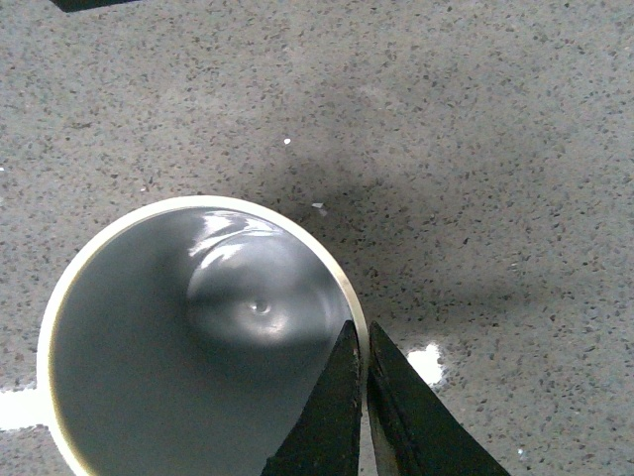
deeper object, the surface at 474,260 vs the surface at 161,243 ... surface at 474,260
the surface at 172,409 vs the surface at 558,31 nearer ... surface at 172,409
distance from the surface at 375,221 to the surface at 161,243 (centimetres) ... 10.6
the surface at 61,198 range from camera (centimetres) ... 20.6
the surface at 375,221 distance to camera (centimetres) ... 19.1
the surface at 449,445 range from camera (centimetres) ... 6.2
